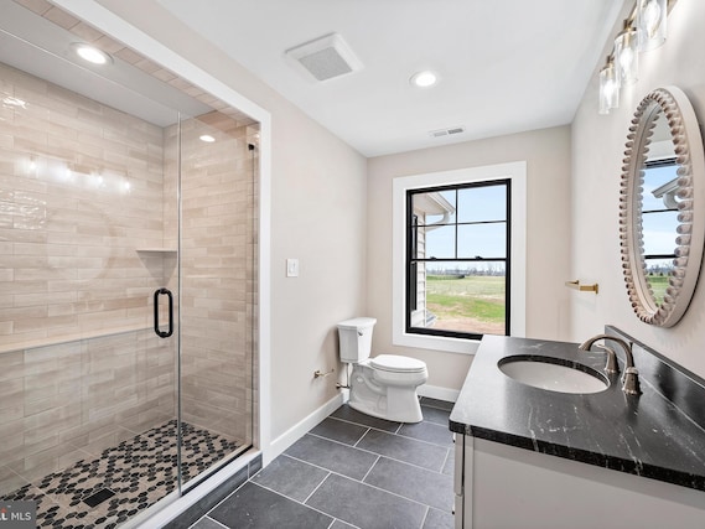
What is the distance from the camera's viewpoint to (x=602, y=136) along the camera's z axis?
5.62 feet

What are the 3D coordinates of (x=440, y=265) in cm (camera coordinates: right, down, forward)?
(85, 2, 319)

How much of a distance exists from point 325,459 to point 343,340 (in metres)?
0.94

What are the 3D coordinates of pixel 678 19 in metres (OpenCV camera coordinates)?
(0.97, -0.73, 1.00)

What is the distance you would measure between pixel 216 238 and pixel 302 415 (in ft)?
4.66

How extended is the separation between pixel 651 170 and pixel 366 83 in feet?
5.04

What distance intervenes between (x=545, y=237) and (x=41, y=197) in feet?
11.3

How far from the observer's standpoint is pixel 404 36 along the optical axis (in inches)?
64.4

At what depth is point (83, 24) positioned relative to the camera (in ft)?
4.02

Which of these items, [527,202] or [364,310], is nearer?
[527,202]

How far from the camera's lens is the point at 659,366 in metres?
1.04

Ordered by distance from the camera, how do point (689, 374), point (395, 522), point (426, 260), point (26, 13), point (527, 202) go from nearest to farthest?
point (689, 374) → point (26, 13) → point (395, 522) → point (527, 202) → point (426, 260)

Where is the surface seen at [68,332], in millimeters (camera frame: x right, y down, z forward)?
(-1765, 426, 2006)

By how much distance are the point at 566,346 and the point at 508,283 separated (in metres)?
1.28

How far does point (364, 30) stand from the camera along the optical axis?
1.59 metres

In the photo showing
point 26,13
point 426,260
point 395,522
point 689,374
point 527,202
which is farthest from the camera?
point 426,260

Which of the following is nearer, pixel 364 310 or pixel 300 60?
pixel 300 60

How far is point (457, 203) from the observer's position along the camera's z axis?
3105mm

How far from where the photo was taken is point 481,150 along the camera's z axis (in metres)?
2.89

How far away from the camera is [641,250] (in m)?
1.17

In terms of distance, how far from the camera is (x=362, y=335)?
111 inches

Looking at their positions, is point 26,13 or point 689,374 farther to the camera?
point 26,13

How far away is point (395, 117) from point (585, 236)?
1.53 meters
